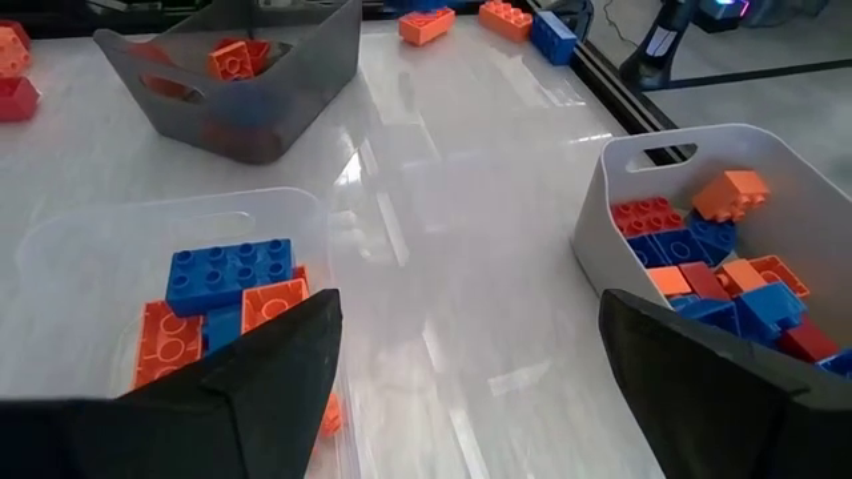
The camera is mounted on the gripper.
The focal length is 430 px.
The along-axis distance from the fingertips to the orange block at pixel 735,193 works out to 18.8 centimetres.
Measured sideways from the fingers, the position of the orange block at pixel 735,193 is 19.8 centimetres right.
For the fingertips to be even with the small blue block at pixel 714,233, the arm must advance 19.6 centimetres.
To center on the small blue block at pixel 714,233, the arm must translate right.
